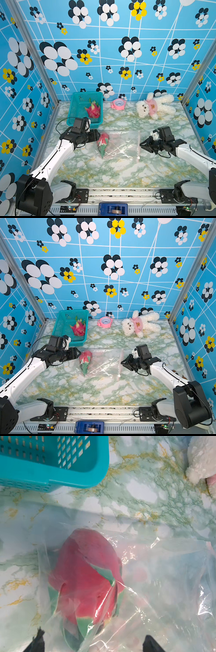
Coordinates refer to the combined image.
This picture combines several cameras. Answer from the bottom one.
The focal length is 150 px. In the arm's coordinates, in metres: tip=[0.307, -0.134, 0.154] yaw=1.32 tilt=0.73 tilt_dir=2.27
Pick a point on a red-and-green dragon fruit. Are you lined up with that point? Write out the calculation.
Red-and-green dragon fruit: pixel (85, 577)
Where the gripper would land, going straight down: (48, 605)
Offset right in the picture: about 0.024 m
Offset up in the picture: about 0.039 m
Picture right, in the arm's axes = (cos(yaw), sin(yaw)) = (cos(1.32), sin(1.32)) = (0.248, 0.969)
Picture up, in the arm's axes = (-sin(yaw), cos(yaw)) = (-0.969, 0.248)
Move = offset right * picture right + offset up * picture up = 0.024 * (0.248, 0.969) + 0.039 * (-0.969, 0.248) = (-0.032, 0.033) m
Target = tip + move = (0.307, -0.134) + (-0.032, 0.033) = (0.275, -0.101) m
Length of the move = sqrt((-0.032)^2 + 0.033^2) = 0.046 m
Lined up (within 0.02 m)? 0.046 >= 0.02, so no
